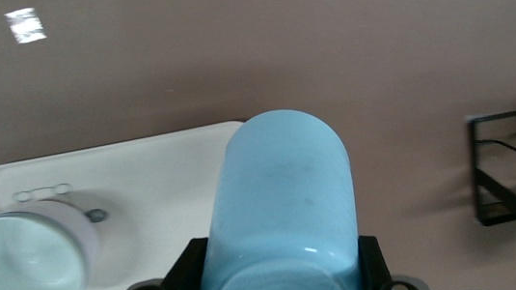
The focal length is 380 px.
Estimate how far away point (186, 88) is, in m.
0.386
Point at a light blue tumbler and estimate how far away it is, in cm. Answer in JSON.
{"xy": [282, 276], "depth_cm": 12.8}
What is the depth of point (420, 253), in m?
0.451
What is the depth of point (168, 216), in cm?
41.3
